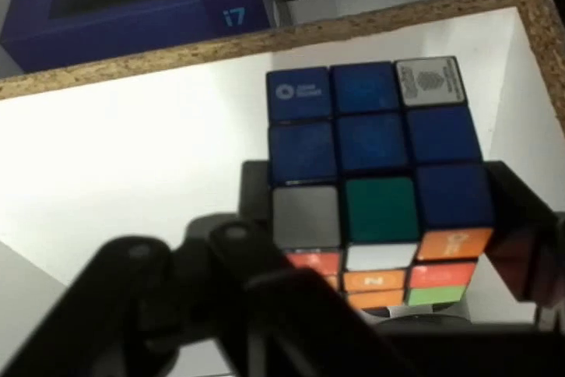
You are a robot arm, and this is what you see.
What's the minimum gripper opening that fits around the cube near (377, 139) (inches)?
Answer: 0.7 inches
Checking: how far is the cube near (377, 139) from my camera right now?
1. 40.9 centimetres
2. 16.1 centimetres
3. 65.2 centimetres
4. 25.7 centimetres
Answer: 2
